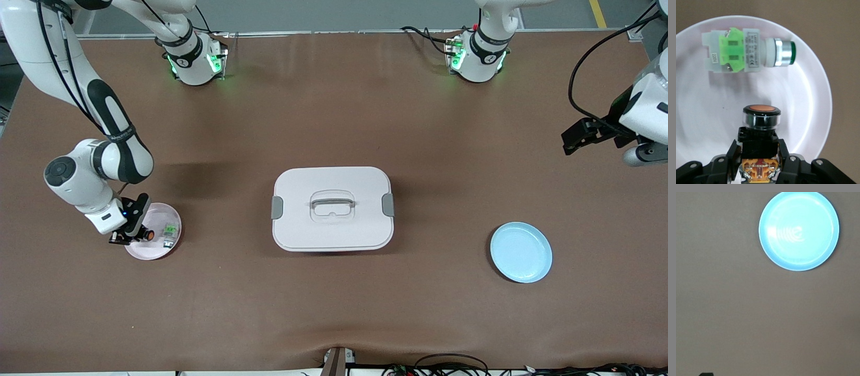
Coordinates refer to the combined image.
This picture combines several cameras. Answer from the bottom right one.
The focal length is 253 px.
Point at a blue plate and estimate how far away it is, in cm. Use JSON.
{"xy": [798, 230], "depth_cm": 58.6}
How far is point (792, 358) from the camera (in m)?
0.64
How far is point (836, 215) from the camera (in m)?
0.56
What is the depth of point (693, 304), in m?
0.65
